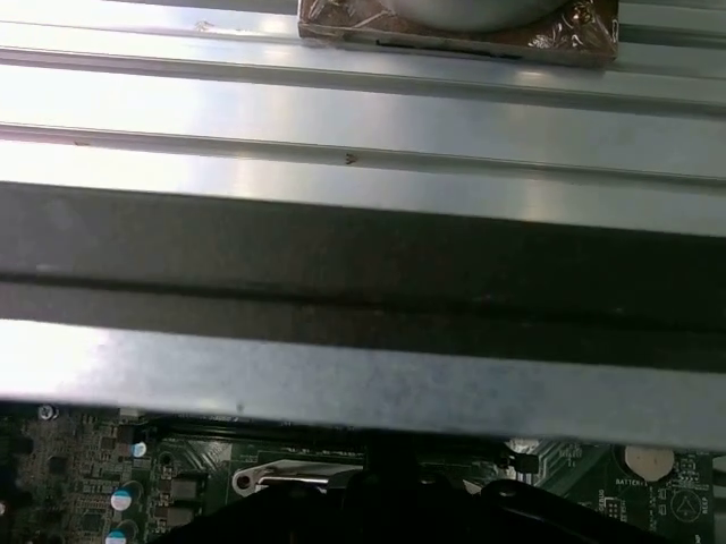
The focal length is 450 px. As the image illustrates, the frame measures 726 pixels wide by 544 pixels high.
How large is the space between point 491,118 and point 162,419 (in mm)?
203

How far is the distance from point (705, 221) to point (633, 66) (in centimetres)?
8.7

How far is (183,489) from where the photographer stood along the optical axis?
173 mm

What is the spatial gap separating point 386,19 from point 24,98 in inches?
7.25

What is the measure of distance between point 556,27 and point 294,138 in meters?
0.141

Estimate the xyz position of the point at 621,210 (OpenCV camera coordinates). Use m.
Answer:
(0.129, -0.033, 0.221)

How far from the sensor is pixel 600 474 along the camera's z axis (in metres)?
0.181

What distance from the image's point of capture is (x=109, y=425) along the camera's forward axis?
0.592ft

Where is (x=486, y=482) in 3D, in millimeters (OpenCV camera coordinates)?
(51, 83, 180)

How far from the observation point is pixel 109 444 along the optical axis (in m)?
0.179

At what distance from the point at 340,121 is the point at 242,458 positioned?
0.161 meters

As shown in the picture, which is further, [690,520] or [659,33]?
[659,33]

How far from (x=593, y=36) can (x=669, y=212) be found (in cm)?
9.5

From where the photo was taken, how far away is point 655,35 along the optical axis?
0.235m

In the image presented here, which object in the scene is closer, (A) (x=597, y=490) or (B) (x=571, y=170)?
(A) (x=597, y=490)

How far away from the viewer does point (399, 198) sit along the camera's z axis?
0.724ft

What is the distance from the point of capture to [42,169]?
0.713 feet

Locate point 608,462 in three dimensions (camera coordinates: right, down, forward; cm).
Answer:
(10.1, 7.6, 18.2)

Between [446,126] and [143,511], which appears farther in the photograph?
[446,126]

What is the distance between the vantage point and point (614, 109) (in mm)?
228

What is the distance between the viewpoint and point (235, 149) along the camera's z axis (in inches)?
8.76
